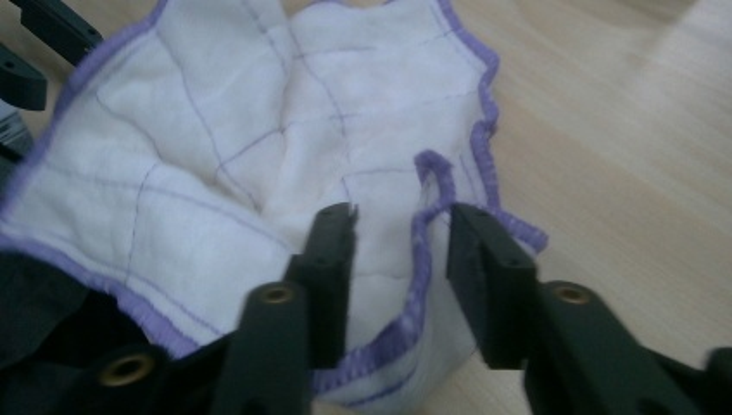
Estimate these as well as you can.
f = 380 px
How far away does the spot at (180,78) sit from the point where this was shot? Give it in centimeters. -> 17.7cm
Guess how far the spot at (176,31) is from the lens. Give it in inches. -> 7.1in
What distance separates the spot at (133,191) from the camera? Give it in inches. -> 5.7in
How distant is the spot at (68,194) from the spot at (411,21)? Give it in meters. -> 0.185m
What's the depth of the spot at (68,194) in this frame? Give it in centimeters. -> 15.3cm
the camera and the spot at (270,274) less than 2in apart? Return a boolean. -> false
